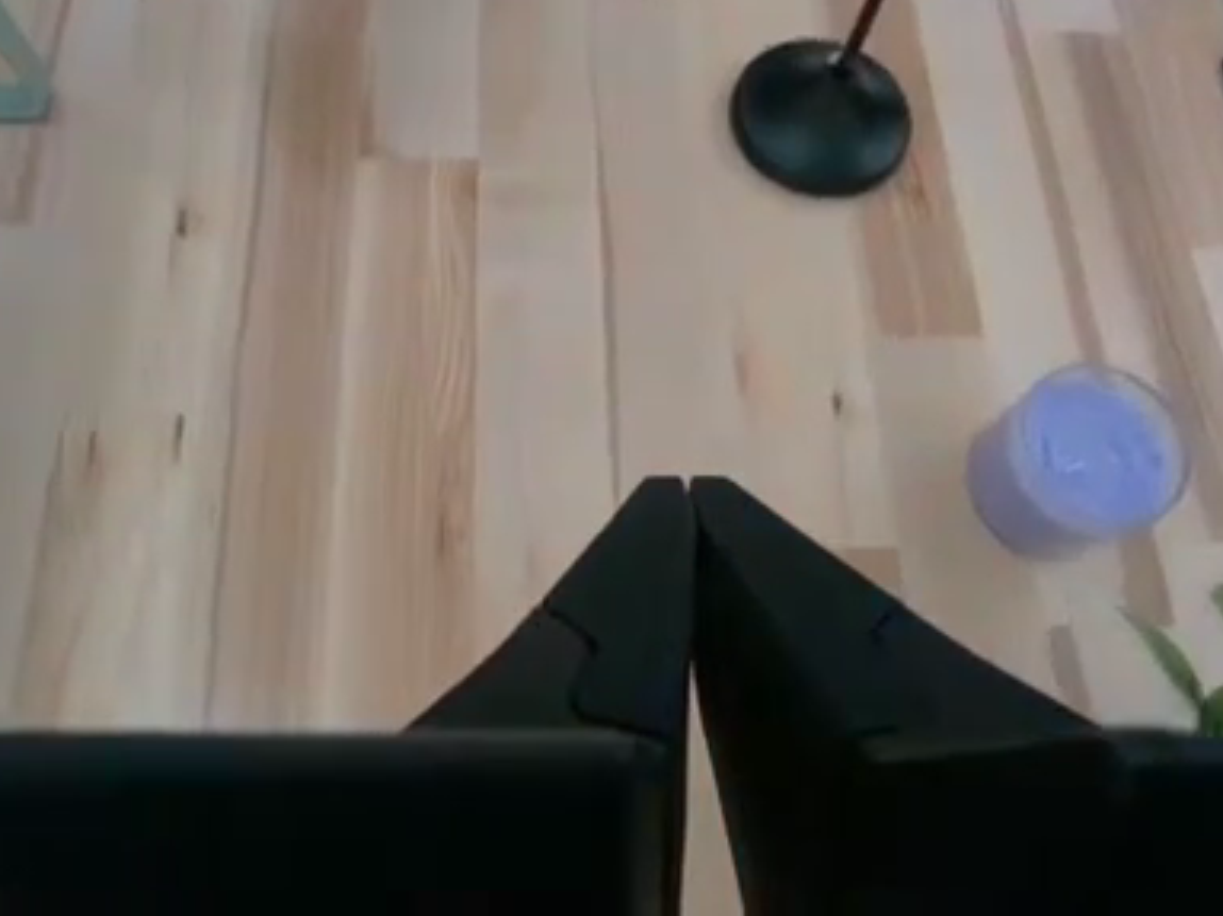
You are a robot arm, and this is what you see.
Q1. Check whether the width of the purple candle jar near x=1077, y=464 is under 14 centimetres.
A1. Yes

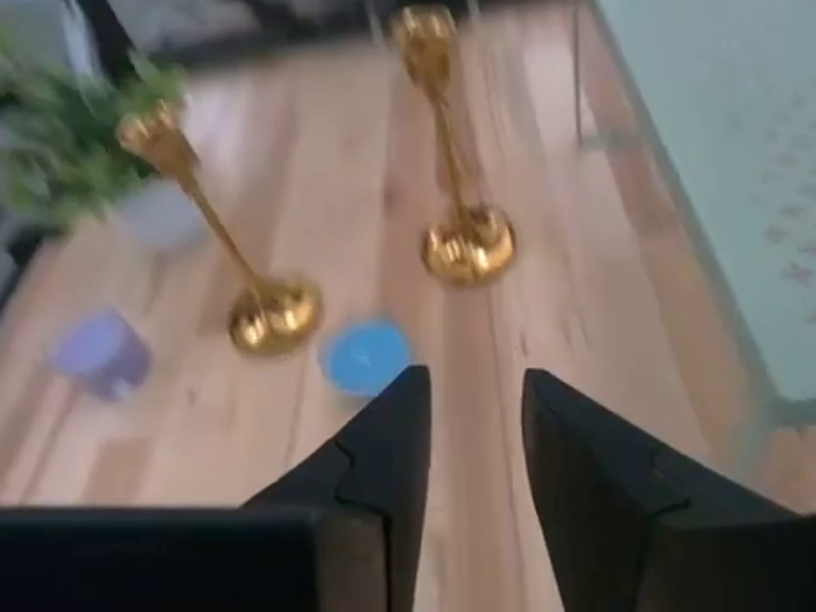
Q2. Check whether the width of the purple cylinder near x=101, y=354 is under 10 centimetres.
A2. Yes

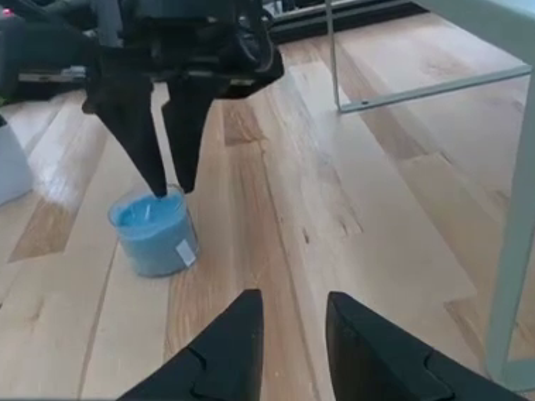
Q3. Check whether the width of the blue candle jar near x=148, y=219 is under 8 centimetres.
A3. Yes

